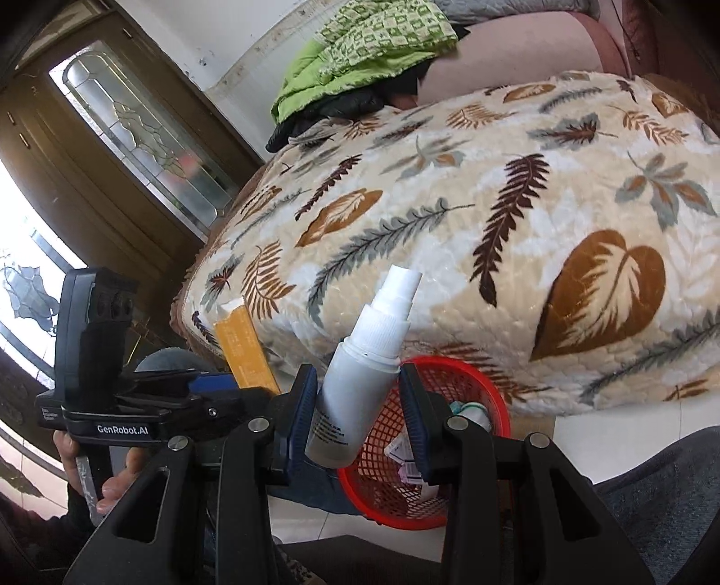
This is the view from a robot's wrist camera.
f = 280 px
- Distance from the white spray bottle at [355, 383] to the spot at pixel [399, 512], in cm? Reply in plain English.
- About 26.1 centimeters.
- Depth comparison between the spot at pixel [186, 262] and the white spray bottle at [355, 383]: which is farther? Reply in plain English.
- The spot at pixel [186, 262] is deeper.
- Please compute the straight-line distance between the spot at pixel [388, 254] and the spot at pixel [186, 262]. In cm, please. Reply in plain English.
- Approximately 109.5 centimeters.
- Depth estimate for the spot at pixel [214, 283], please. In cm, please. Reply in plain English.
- The camera is 56.6 centimeters from the spot at pixel [214, 283].
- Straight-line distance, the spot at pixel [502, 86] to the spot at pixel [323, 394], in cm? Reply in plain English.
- ~83.0 centimeters
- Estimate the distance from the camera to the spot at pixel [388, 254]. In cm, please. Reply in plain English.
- Its depth is about 31.5 centimeters.
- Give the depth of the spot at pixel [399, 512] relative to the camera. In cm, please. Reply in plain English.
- 24.9 centimeters, roughly.
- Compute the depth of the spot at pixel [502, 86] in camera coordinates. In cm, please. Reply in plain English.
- The spot at pixel [502, 86] sits about 50.2 centimeters away.
